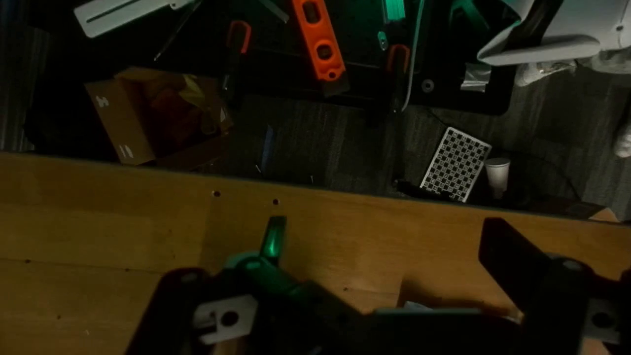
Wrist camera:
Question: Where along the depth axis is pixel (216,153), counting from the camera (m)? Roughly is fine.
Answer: 1.2 metres

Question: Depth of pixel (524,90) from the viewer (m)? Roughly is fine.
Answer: 1.5 metres

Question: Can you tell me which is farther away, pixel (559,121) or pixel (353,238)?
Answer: pixel (559,121)

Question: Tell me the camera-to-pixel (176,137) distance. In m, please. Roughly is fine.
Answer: 1.3 metres

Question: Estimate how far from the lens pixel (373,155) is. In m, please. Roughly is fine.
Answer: 1.5 metres

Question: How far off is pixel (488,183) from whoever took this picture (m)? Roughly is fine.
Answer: 1.5 metres

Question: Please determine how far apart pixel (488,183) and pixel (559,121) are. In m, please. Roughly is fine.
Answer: 0.4 metres

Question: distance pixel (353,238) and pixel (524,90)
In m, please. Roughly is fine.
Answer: 1.4 metres

